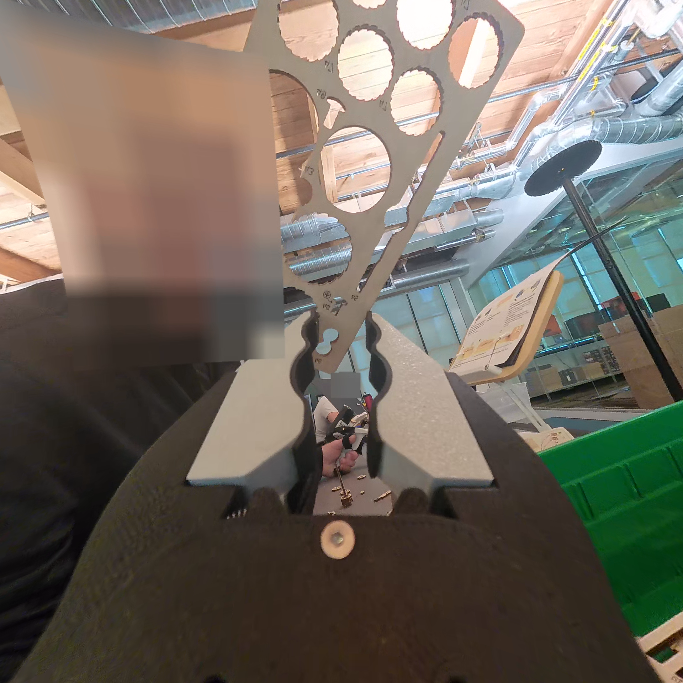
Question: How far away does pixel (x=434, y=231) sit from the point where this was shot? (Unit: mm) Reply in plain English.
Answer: From where the picture was taken, pixel (x=434, y=231) is about 3995 millimetres away.

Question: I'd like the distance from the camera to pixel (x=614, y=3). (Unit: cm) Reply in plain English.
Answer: Pixel (x=614, y=3) lies at roughly 201.7 centimetres from the camera.

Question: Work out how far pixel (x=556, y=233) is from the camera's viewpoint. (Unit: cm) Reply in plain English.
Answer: From the viewpoint of this photo, pixel (x=556, y=233) is 499.9 centimetres away.

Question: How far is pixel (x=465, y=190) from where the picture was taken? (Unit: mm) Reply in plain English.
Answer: Pixel (x=465, y=190) sits 3330 millimetres from the camera.

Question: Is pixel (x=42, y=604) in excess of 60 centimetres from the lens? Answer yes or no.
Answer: no

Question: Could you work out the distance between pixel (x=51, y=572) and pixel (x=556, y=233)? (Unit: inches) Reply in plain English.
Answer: Between pixel (x=51, y=572) and pixel (x=556, y=233), the distance is 257.9 inches.

